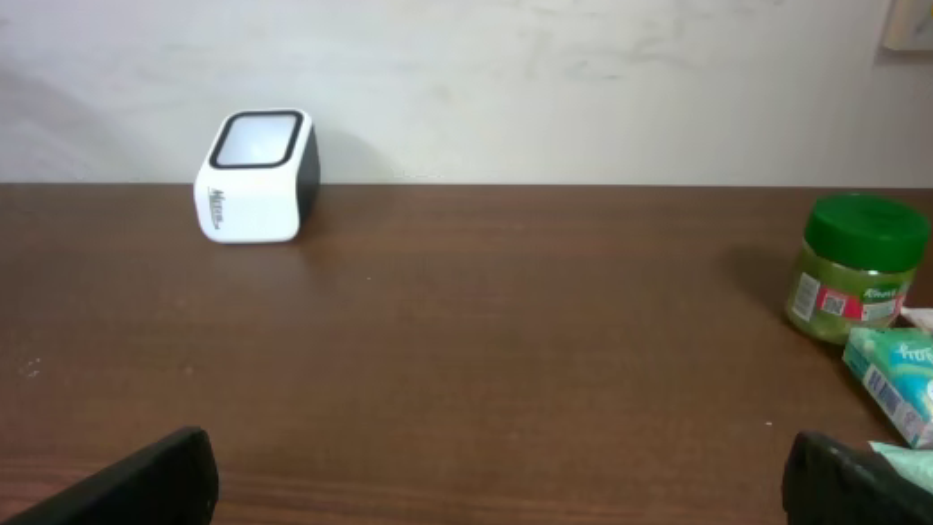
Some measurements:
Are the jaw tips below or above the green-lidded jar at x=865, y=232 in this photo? below
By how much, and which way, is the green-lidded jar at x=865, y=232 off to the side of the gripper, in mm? right by 221 mm
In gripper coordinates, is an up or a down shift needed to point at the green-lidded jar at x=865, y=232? down
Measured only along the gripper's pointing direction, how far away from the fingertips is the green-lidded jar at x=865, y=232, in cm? 25.0 cm
